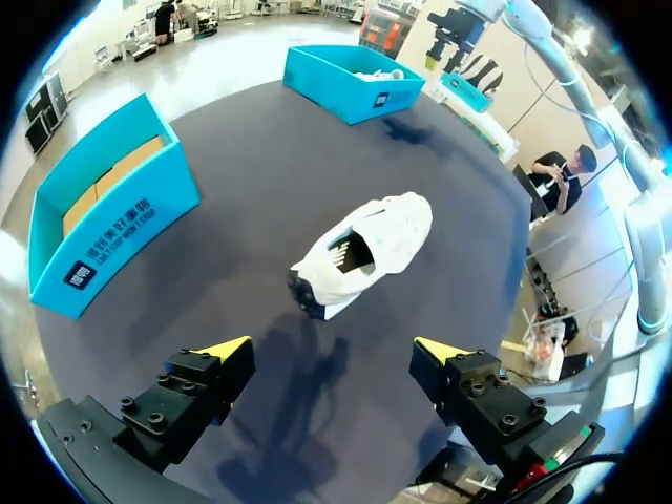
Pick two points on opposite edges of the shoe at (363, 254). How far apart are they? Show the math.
Real span ≈ 8.6 cm
Opposite edges: (342, 221), (379, 278)
Apparent span = √((379 - 342)² + (278 - 221)²) = 68 px
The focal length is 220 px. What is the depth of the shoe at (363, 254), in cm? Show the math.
Depth = focal length · real span / apparent span = 220 · 8.6 / 68 = 27.8 cm
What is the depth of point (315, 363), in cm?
29.1
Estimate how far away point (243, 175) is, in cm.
37.6
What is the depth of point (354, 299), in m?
0.34
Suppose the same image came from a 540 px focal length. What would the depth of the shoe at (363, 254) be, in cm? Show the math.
Depth = focal length · real span / apparent span = 540 · 8.6 / 68 = 68.3 cm
